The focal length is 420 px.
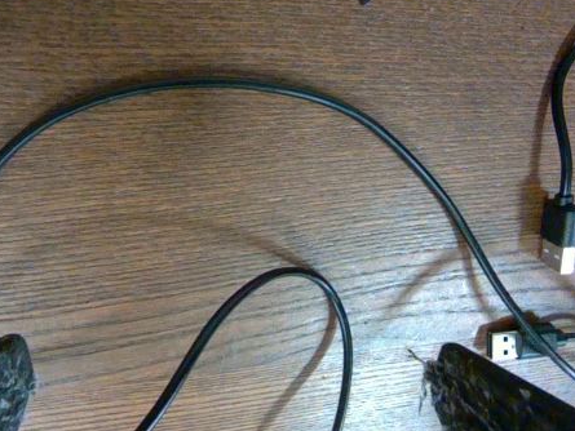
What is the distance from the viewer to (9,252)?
0.412 feet

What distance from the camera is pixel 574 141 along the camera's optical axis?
18.4cm

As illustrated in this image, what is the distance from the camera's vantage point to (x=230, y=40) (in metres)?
0.13

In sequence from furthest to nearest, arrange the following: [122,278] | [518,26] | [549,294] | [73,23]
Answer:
[549,294] > [518,26] > [122,278] > [73,23]

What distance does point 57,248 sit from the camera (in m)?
0.13

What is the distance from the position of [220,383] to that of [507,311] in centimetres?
13.2

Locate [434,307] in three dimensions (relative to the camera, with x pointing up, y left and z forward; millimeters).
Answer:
(-39, -62, 186)

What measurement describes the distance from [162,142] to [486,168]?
4.95 inches

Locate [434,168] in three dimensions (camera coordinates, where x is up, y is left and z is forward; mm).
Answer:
(18, -55, 167)

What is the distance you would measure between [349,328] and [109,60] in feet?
0.43

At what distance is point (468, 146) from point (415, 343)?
86mm

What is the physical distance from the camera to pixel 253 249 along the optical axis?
152mm

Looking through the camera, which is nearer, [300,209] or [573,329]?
[300,209]

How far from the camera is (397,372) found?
0.622 feet

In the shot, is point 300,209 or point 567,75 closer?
point 300,209

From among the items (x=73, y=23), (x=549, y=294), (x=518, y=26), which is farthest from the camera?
(x=549, y=294)

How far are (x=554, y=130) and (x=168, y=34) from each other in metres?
0.15

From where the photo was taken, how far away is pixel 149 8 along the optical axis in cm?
12.0

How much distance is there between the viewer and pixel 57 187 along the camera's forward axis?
0.411 feet

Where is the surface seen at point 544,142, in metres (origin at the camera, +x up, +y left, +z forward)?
(0.029, -0.102, 0.179)

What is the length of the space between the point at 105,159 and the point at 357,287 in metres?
0.11

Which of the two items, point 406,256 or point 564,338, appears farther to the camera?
point 564,338

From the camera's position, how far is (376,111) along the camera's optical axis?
15.3 cm
